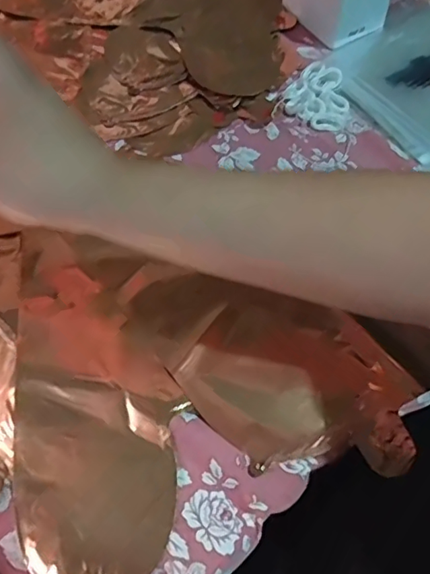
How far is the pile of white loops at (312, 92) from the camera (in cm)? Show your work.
Endpoints: (317, 61), (317, 131)
Actual span ≈ 8.2 cm
Span in the image = 131 - 61 = 70 px
Focal length ≈ 500 px
Distance from the camera = focal length * actual span / span in the image = 500 * 8.2 / 70 = 58.6 cm
